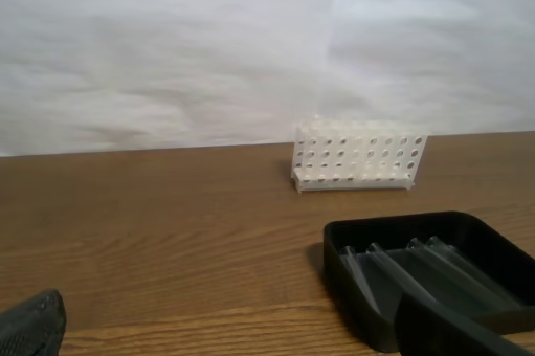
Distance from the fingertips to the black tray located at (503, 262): 14.6 inches.
